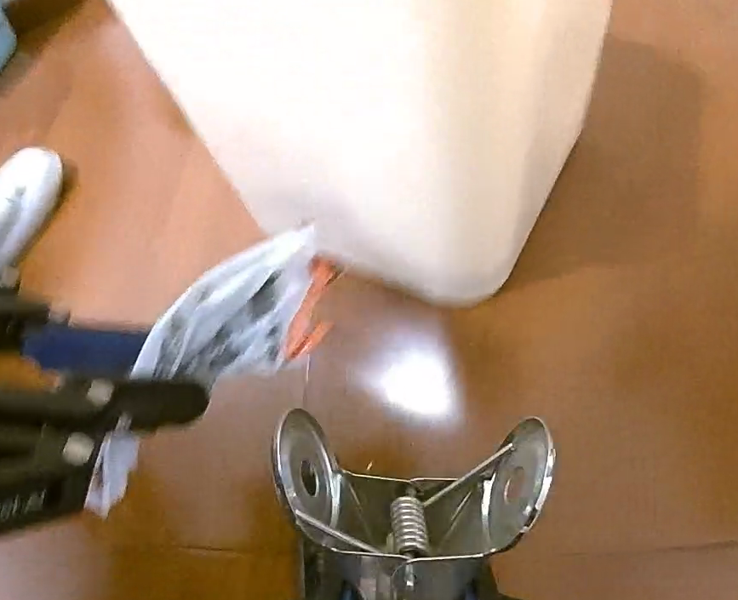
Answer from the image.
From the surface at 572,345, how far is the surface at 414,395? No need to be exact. I'd say 4 inches.
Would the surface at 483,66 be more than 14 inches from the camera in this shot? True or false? False.
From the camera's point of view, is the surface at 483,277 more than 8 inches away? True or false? True.
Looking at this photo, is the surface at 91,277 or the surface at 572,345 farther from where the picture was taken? The surface at 91,277 is the more distant one.
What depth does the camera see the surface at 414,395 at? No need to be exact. It's 11 inches away.
